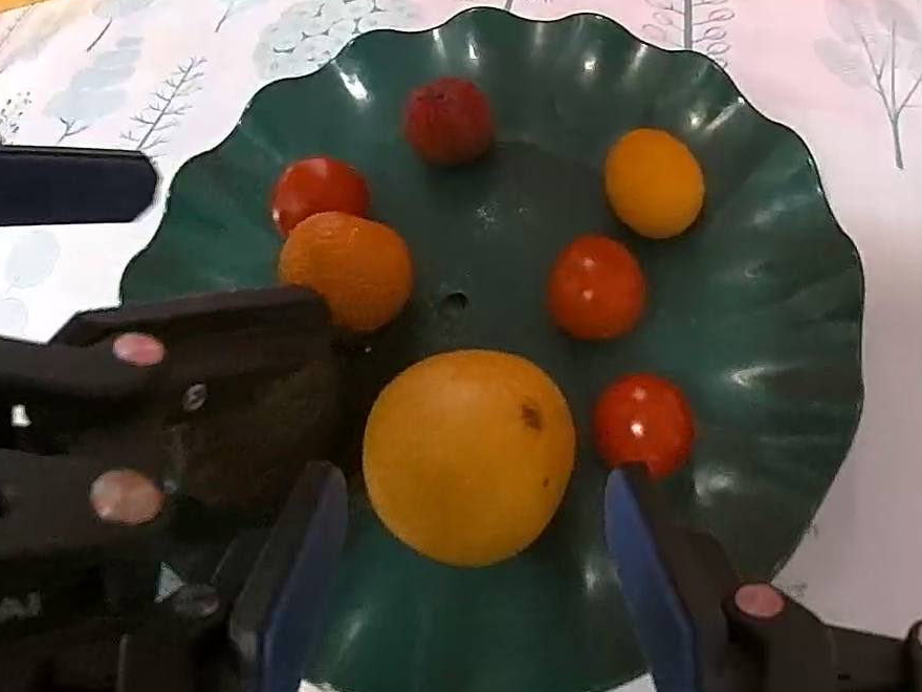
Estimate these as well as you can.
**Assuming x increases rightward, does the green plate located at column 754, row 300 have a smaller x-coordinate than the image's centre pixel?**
No.

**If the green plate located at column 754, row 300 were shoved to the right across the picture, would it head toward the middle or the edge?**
The edge.

